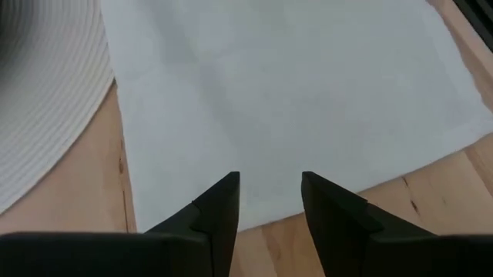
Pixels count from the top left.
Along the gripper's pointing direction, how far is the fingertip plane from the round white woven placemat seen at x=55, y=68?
9.6 centimetres
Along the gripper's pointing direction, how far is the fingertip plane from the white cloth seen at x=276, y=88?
7.6 centimetres
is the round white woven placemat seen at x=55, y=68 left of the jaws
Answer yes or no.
yes
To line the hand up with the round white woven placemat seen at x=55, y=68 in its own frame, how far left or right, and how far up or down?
left: 15.6 centimetres / up: 4.3 centimetres
